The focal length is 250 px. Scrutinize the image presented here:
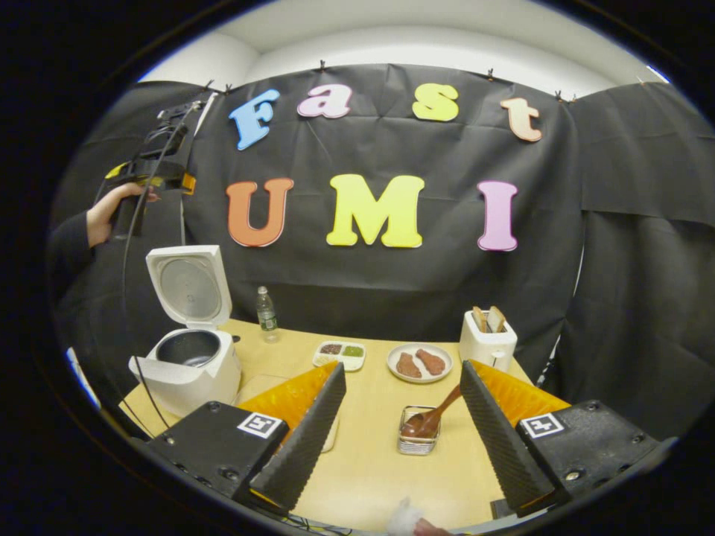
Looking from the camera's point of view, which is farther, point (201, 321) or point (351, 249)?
point (351, 249)

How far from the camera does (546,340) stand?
808 mm

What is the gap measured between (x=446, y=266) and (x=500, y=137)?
2.231 feet

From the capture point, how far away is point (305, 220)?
902mm

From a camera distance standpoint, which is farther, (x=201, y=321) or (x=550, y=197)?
(x=550, y=197)

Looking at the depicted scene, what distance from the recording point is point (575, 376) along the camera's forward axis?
607 mm

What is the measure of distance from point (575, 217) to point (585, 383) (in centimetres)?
84.7

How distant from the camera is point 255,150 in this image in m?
0.874

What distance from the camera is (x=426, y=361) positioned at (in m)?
0.653

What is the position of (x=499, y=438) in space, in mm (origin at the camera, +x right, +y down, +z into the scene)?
(51, 77, 59)

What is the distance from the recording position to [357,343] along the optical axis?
792mm

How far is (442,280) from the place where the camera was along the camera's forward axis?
856 mm

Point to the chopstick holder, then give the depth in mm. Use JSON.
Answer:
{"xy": [416, 441], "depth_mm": 305}

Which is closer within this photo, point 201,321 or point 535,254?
point 201,321

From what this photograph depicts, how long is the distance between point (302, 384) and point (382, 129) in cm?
99.1

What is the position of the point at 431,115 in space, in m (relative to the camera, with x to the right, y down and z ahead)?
(0.266, -0.721, 0.773)

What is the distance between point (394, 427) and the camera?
0.410m

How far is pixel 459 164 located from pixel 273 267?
0.863 m
